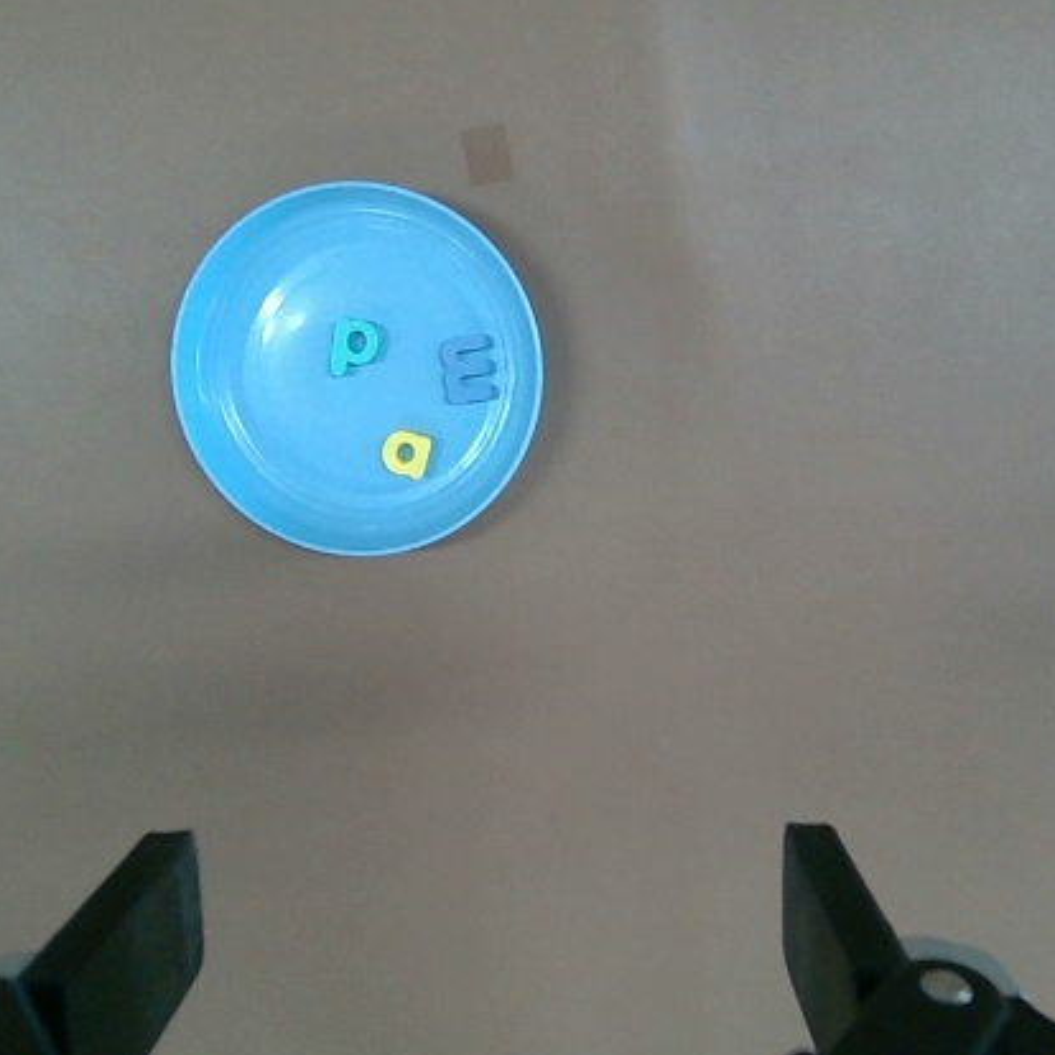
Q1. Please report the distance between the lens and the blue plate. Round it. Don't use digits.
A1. fifty-four centimetres

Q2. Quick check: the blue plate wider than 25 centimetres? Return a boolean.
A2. false

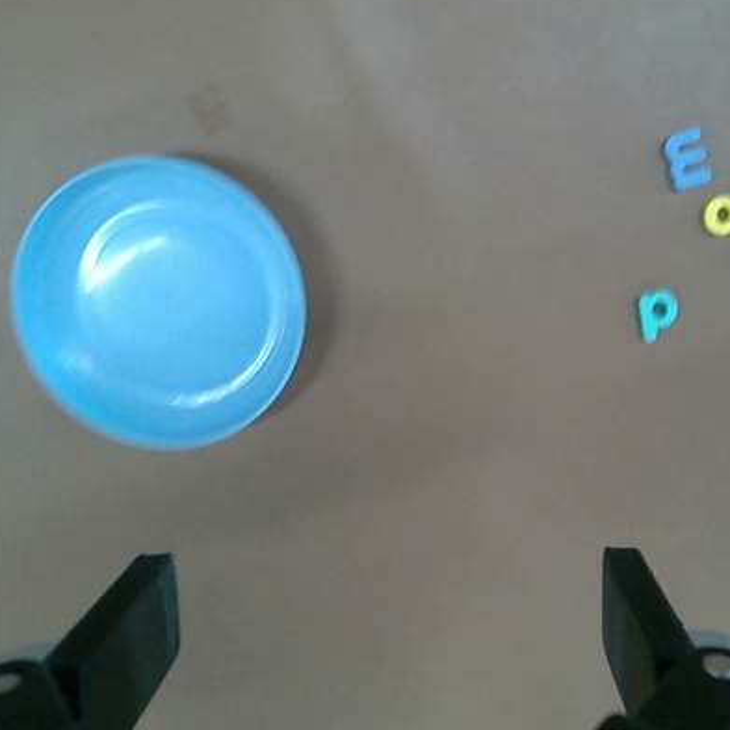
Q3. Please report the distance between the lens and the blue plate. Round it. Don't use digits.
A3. fifty centimetres

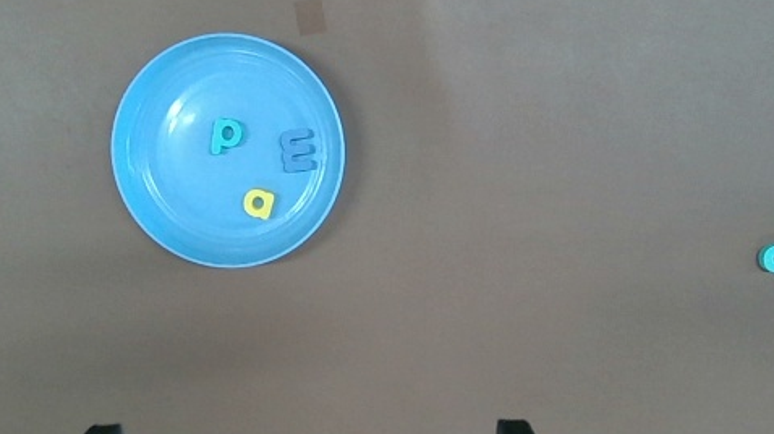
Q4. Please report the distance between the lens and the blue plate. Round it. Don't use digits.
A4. fifty-four centimetres

